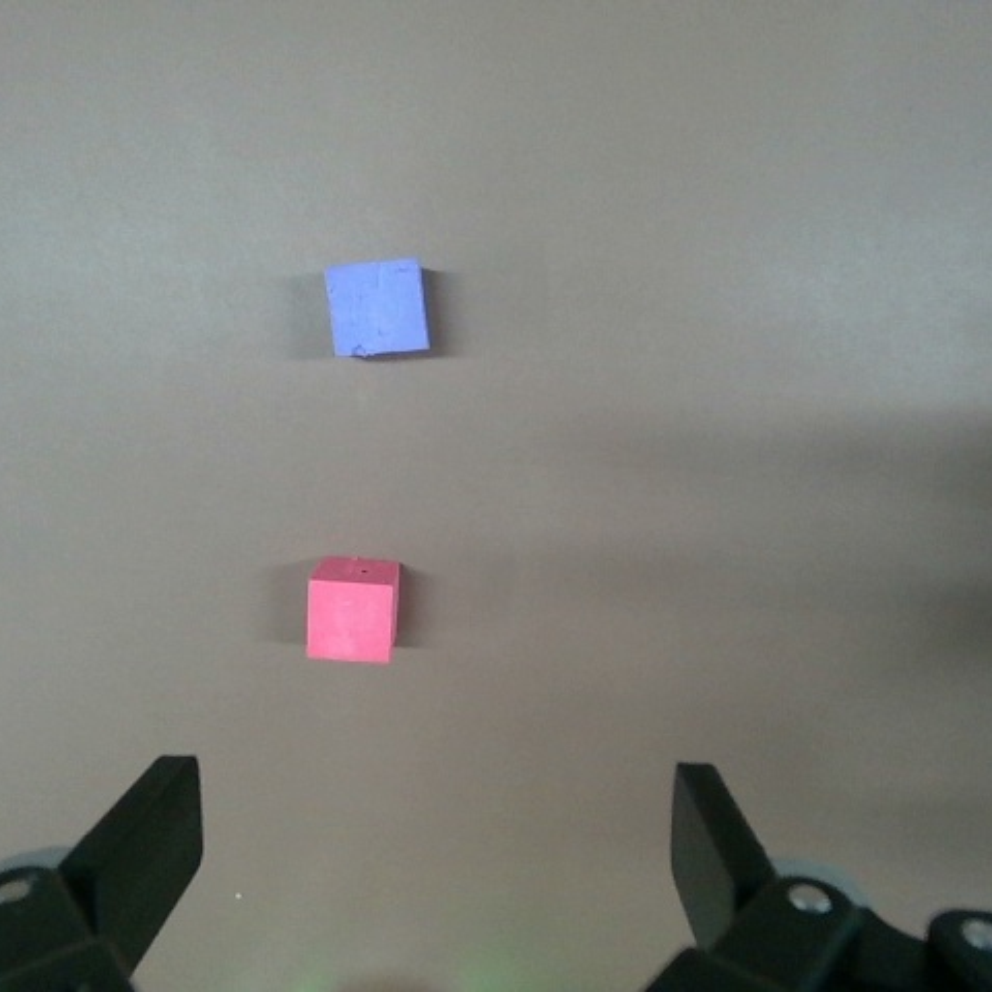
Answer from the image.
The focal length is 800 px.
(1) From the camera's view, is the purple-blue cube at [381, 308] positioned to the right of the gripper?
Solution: No
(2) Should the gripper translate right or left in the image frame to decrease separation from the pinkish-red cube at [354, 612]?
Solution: left
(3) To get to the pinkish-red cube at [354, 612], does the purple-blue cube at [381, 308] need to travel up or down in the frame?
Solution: down
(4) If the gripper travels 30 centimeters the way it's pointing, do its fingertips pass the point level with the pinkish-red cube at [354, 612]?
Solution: No
